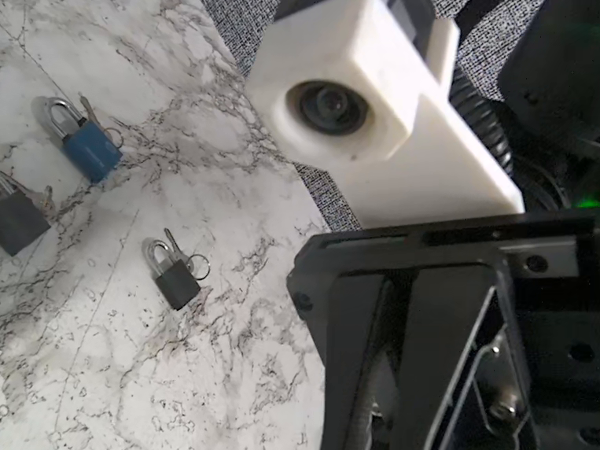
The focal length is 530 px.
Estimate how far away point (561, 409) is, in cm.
15.4
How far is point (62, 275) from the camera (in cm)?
33.1
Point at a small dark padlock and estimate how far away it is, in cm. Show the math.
Pixel: (167, 258)
Endpoints: (155, 239), (196, 294)
Span in pixels = √((196 - 155)² + (294 - 239)²) = 69 px
Actual span ≈ 5.2 cm
Depth = focal length × actual span / span in pixels = 530 × 5.2 / 69 = 39.9 cm
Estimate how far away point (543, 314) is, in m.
0.149
